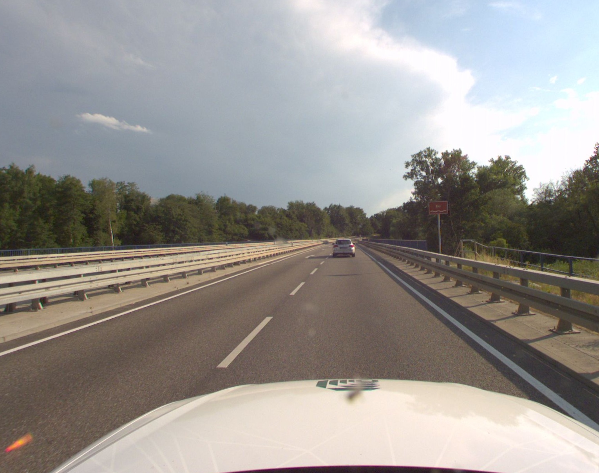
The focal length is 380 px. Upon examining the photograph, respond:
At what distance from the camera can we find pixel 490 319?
20.2 ft

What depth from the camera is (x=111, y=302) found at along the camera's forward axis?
9.40 meters

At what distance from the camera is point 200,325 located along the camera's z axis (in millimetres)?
6946

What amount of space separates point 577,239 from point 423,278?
69999 mm

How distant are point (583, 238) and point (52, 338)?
3164 inches

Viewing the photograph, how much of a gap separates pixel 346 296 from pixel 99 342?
5.63 m

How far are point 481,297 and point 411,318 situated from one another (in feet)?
7.96

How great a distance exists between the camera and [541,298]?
5424mm

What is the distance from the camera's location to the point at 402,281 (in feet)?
41.4

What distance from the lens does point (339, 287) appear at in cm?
1145

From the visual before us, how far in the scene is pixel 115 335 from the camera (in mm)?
6433

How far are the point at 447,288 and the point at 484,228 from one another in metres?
52.9

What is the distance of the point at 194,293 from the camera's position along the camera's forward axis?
11.1 metres

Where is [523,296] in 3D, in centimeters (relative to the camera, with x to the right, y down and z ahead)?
(373, 99, 589)

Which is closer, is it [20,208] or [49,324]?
[49,324]

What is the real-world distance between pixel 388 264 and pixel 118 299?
13.5m

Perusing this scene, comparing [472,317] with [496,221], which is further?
[496,221]

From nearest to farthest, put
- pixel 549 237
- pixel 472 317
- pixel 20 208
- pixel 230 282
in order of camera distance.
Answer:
pixel 472 317, pixel 230 282, pixel 549 237, pixel 20 208

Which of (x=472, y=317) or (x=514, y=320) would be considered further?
(x=472, y=317)

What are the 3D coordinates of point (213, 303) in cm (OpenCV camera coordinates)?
(-199, 158, 946)

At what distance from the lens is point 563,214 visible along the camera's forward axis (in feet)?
215

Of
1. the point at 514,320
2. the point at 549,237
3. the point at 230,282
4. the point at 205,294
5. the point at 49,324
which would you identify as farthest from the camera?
the point at 549,237

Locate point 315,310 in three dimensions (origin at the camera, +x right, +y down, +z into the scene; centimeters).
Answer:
(39, 152, 798)
